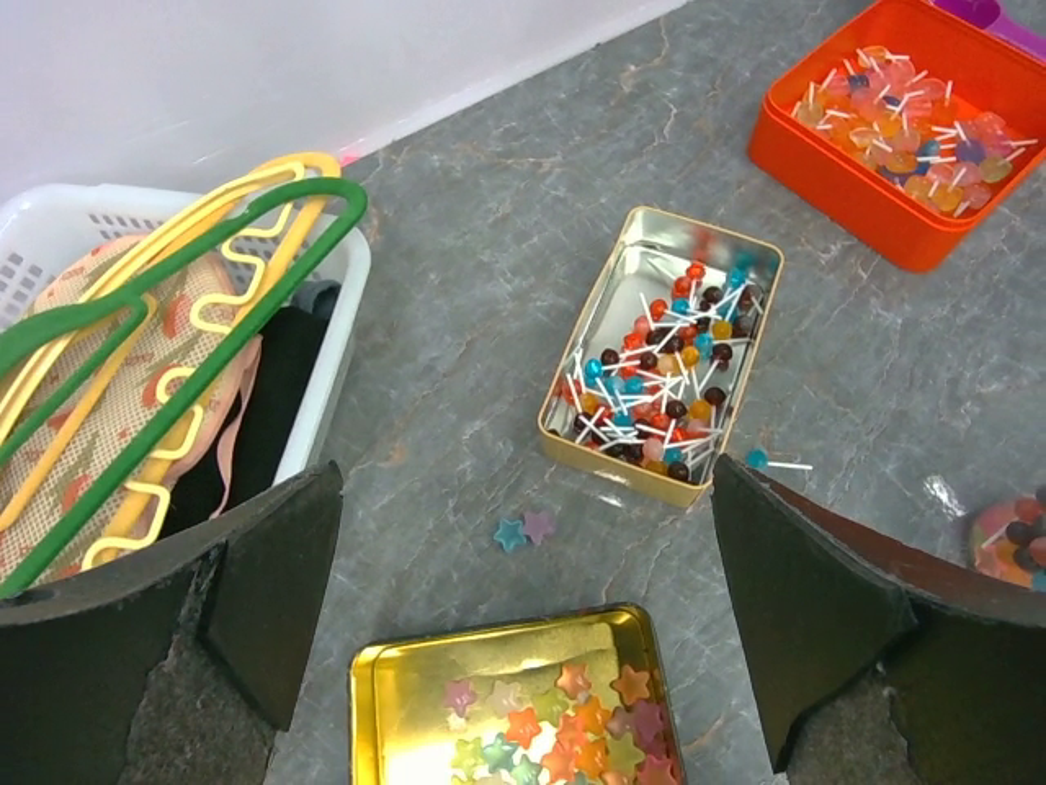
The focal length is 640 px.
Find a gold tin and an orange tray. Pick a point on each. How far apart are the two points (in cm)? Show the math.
Gold tin: pixel (656, 246), depth ≈ 50.1 cm
Orange tray: pixel (1001, 80), depth ≈ 52.3 cm
Gap in the image plane ≈ 32.3 cm
Depth gap = 52.3 - 50.1 = 2.2 cm
Total distance = sqrt(gap in the image plane^2 + depth gap^2) = sqrt(32.3^2 + 2.2^2) = 32.4 cm
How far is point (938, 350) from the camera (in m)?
0.47
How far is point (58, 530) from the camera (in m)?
0.31
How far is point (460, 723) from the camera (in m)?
0.38
